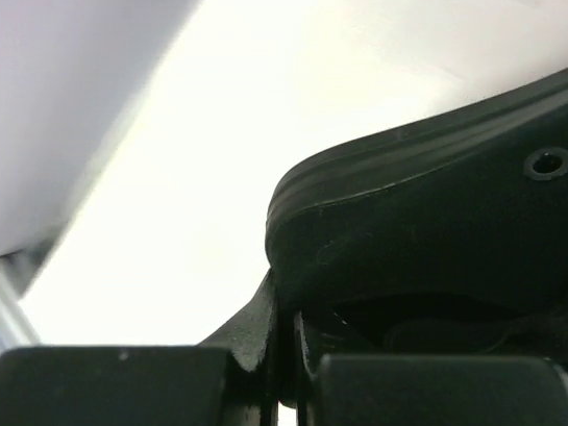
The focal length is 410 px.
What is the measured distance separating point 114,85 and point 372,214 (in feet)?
0.745

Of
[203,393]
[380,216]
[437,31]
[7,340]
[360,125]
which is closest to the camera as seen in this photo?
[203,393]

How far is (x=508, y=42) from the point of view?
6.26 inches

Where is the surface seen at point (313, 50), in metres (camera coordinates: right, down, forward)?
(0.014, -0.076, 0.193)

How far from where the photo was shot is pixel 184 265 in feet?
0.837

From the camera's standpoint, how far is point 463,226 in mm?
113

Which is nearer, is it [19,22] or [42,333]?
[19,22]

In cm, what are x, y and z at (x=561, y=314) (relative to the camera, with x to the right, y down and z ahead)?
(8.2, 3.0, 11.7)

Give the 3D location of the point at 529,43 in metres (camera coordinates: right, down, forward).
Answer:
(0.095, -0.065, 0.156)

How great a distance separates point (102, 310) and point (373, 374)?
0.308 meters

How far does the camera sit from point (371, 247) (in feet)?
0.377

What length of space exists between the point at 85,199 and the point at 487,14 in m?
0.258

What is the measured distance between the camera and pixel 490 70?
0.163 m

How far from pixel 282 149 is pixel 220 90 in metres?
0.048

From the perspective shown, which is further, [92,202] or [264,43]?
[92,202]

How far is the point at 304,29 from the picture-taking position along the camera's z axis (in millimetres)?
193

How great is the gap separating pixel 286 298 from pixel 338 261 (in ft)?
0.061

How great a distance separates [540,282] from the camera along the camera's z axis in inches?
4.58

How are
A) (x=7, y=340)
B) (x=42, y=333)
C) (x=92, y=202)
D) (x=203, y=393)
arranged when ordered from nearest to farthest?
1. (x=203, y=393)
2. (x=92, y=202)
3. (x=42, y=333)
4. (x=7, y=340)

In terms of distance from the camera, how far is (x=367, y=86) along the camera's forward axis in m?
0.186

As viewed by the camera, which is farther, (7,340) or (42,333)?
(7,340)

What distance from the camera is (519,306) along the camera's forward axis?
118 millimetres

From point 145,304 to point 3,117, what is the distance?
150mm
